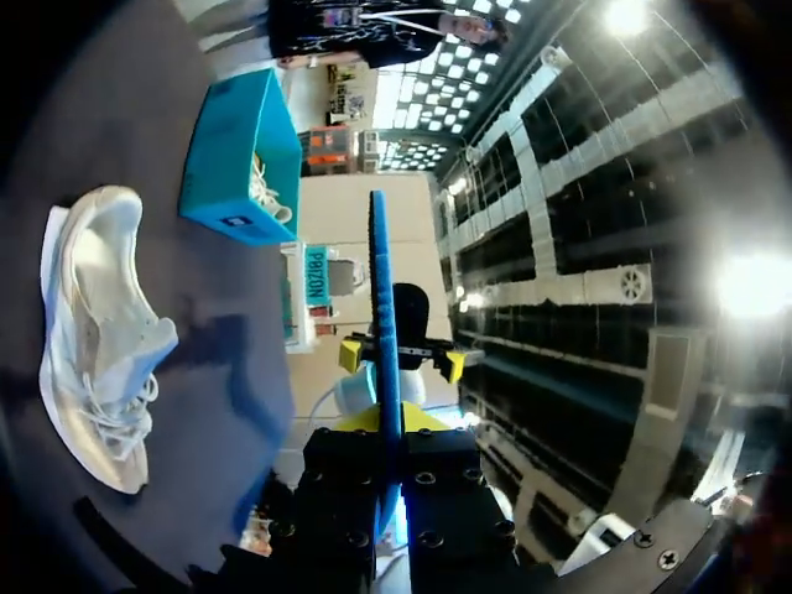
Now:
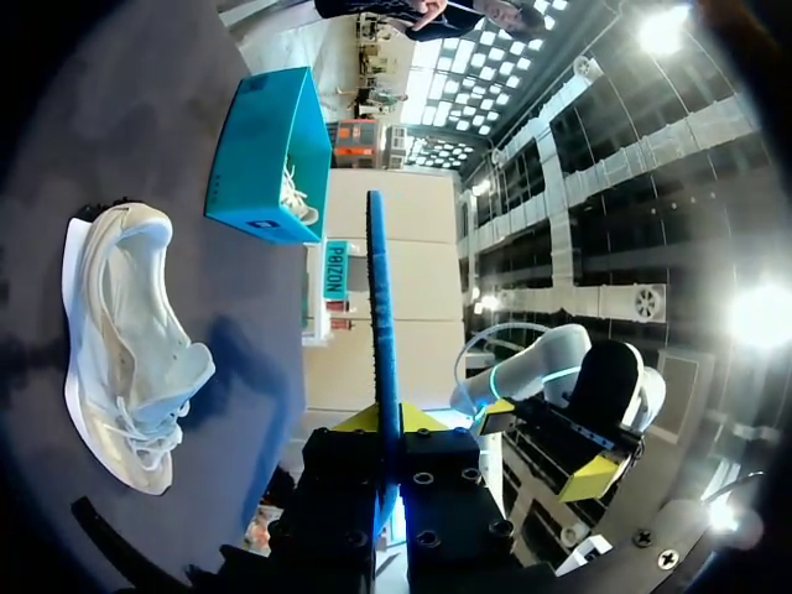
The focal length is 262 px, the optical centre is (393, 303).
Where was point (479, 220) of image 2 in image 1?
[458, 219]
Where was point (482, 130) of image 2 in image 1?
[454, 129]
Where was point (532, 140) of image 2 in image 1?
[505, 134]
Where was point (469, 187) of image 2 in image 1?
[446, 187]
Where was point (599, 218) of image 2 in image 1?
[577, 205]
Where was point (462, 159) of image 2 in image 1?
[436, 159]
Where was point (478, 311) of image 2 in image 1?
[463, 309]
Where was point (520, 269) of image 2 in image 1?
[502, 263]
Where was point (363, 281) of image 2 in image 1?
[345, 285]
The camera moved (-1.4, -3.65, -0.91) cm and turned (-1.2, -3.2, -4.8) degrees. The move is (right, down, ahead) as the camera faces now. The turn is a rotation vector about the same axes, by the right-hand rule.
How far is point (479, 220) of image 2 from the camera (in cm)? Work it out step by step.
Match in image 1: (458, 219)
Lens distortion: small
Without the rotation = (458, 219) rotated by (1.2, 3.2, 4.8) degrees = (482, 218)
Parallax in x = 482 - 479 = 3 px, too small to triangulate
Depth by eye ~ 764.8 cm
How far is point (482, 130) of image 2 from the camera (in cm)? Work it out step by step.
Match in image 1: (454, 129)
Lens distortion: too large to triangulate
Depth by eye ~ 666.4 cm
